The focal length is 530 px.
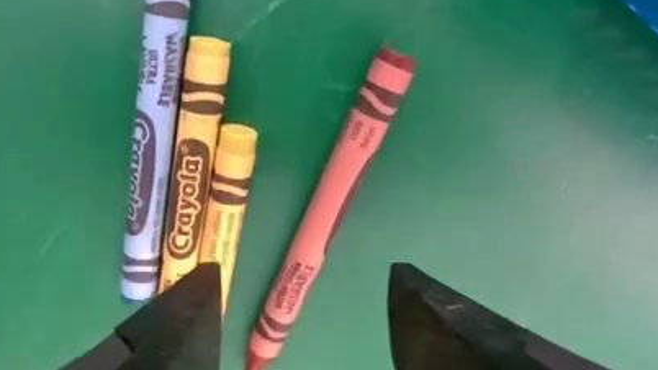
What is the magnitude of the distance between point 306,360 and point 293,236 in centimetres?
3.9

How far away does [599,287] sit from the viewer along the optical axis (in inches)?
5.53

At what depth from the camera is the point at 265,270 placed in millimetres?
131

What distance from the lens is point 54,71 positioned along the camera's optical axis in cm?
10.9

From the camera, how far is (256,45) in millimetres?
111

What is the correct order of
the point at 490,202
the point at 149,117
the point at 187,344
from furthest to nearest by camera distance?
the point at 490,202 → the point at 149,117 → the point at 187,344

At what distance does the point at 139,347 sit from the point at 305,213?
0.061 m

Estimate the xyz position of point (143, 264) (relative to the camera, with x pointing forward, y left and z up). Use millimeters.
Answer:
(119, 43, -18)

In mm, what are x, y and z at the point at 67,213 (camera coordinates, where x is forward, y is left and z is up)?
(122, 63, -7)

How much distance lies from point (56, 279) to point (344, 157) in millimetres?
80

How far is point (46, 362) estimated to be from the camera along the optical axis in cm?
13.8

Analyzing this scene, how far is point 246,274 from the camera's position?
0.431 ft

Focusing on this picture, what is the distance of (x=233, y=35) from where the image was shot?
4.32 inches

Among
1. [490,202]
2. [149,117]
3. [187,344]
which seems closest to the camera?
[187,344]

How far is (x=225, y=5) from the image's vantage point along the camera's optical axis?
10.8cm

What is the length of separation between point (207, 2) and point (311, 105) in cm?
3.0

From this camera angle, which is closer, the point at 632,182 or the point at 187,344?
the point at 187,344

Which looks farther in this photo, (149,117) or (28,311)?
(28,311)

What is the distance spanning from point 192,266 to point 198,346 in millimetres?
47

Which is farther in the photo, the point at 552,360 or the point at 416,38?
the point at 416,38

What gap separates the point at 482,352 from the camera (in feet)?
0.240

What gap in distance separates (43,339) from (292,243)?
7.5 centimetres

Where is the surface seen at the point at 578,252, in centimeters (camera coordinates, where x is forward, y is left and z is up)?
(13.6, -6.0, -1.7)
